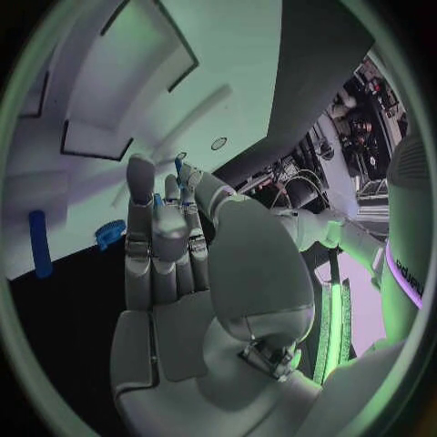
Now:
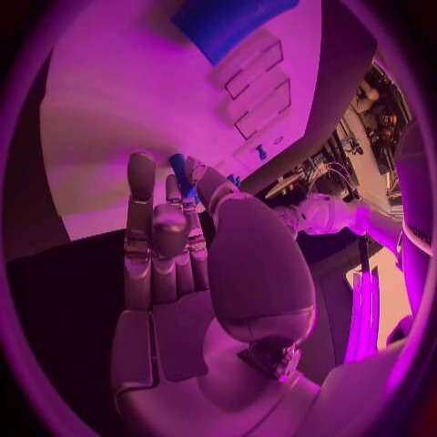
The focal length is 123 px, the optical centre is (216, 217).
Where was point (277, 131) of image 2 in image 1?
[212, 130]
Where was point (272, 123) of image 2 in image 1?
[193, 116]
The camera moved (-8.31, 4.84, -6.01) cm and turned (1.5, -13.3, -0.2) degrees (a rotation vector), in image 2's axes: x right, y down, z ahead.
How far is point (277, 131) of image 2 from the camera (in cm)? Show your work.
Match in image 1: (212, 130)
Lens distortion: too large to triangulate
Depth ≈ 18.2 cm
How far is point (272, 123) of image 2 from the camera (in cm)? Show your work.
Match in image 1: (193, 116)
Lens distortion: too large to triangulate
Depth ≈ 15.5 cm
